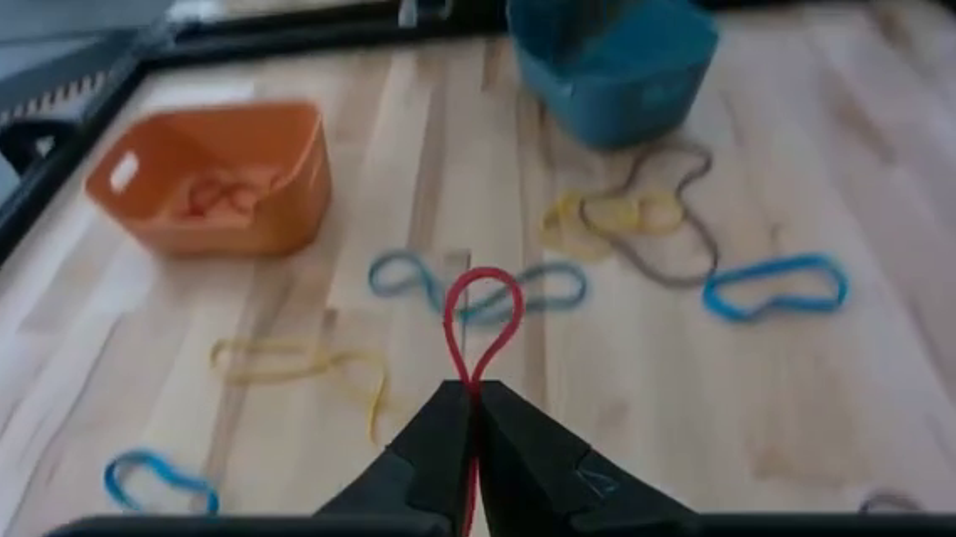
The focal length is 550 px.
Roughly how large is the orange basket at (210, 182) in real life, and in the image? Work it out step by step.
True span ≈ 16.1 cm
Edge pixels: (86, 187), (329, 175)
Apparent span = sqrt((329 - 86)^2 + (187 - 175)^2) = 243 px
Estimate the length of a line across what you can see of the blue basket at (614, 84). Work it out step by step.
True span ≈ 13.0 cm
Edge pixels: (521, 73), (703, 73)
Apparent span = 703 - 521 = 182 px
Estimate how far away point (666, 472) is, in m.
0.243
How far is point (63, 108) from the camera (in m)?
2.505
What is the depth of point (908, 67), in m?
0.390
